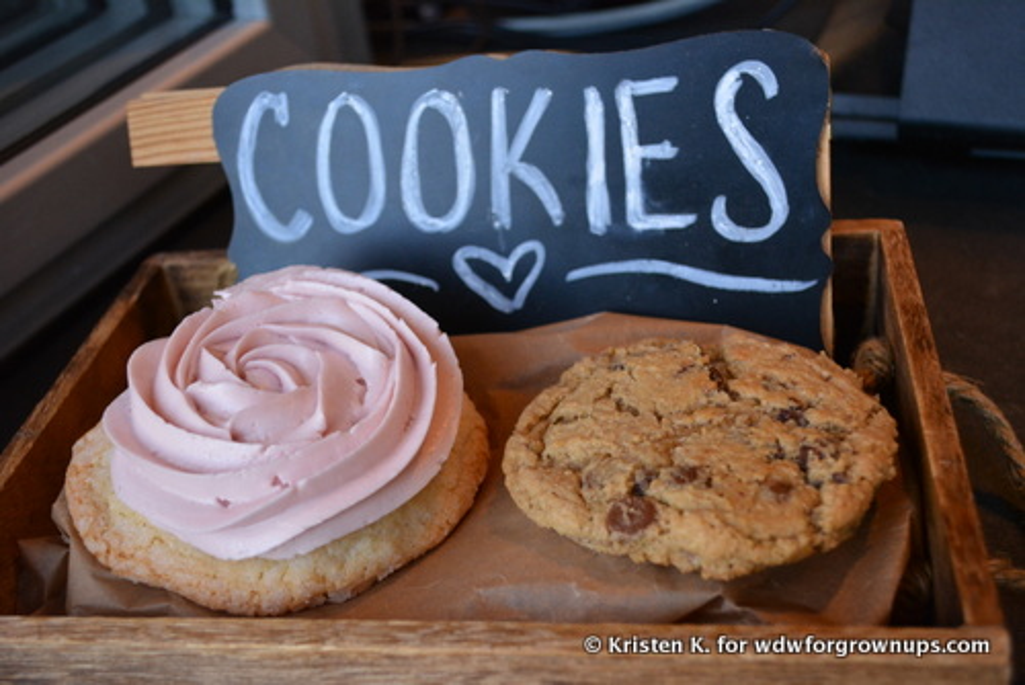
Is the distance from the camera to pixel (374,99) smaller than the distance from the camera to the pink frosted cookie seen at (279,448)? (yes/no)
no
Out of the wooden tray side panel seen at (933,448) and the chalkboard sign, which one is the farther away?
the chalkboard sign
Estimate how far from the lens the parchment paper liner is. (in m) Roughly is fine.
0.35 m
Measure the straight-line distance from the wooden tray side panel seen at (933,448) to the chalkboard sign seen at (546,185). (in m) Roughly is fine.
0.13 m
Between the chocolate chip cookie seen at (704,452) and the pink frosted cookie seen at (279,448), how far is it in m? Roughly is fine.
0.10 m
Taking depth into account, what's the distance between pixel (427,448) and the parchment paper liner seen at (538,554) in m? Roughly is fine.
0.04 m
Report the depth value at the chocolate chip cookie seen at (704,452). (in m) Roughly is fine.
0.35 m
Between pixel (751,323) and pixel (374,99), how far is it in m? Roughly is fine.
0.12 m
